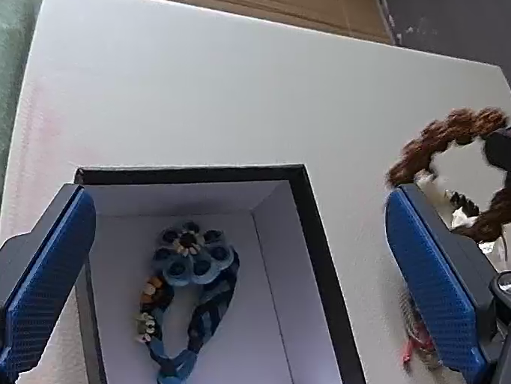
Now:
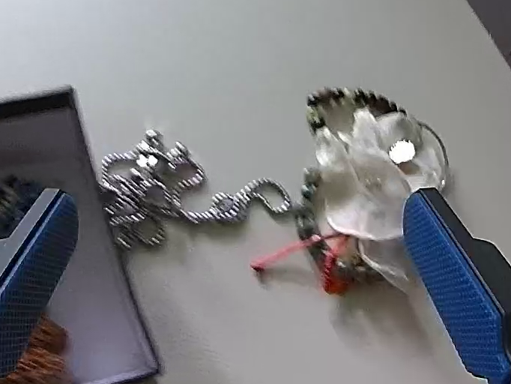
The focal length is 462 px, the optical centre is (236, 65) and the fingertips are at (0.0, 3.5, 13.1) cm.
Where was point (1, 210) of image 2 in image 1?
[189, 252]
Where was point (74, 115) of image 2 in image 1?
[291, 187]
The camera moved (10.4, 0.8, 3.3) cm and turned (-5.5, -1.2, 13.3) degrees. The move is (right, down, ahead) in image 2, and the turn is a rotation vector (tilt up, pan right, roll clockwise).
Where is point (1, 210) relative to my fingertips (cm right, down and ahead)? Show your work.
Same point in image 1: (189, 252)
Lens distortion: too large to triangulate
Depth by eye ≈ 17.4 cm
Right of the camera ≈ -10.2 cm
Down from the camera ≈ 6.2 cm
Offset = (right, down, depth) − fingertips = (-10.2, 6.2, 17.4) − (0.0, 3.5, 13.1) = (-10.2, 2.7, 4.3) cm
Between the fingers? no
